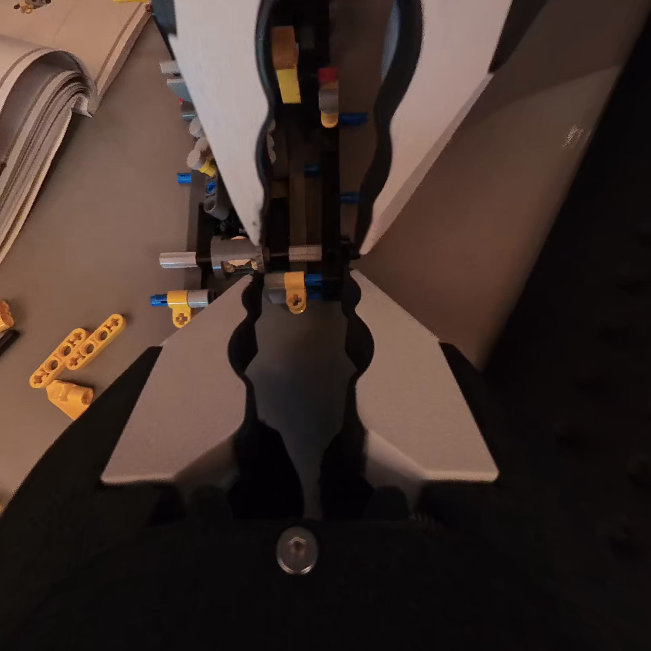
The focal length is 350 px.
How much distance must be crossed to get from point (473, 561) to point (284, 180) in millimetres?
153

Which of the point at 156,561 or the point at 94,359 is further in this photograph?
the point at 94,359

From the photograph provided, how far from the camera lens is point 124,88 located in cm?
18.9

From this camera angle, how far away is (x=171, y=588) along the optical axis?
1.85 inches

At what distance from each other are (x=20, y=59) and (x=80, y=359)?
145 mm

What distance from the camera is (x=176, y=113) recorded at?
18.5cm

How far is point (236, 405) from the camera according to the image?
3.00 inches

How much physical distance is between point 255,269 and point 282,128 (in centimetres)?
7.3

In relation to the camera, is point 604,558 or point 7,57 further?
point 7,57

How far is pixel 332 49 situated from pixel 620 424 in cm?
22.5

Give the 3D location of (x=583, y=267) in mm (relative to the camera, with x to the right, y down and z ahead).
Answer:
(102, -24, 145)

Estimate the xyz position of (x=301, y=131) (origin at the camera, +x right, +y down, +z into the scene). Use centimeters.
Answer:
(-1.2, -9.4, 16.2)

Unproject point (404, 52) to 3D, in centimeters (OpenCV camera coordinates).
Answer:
(2.0, -7.0, 8.6)

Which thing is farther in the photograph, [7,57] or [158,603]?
[7,57]

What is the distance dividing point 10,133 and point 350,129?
0.169 meters

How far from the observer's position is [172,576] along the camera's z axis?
1.89 inches

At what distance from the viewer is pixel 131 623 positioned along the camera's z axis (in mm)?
44

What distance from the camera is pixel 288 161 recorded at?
160mm

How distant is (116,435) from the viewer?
0.225ft

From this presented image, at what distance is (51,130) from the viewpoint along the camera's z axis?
16.9 centimetres

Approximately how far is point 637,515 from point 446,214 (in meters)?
0.129
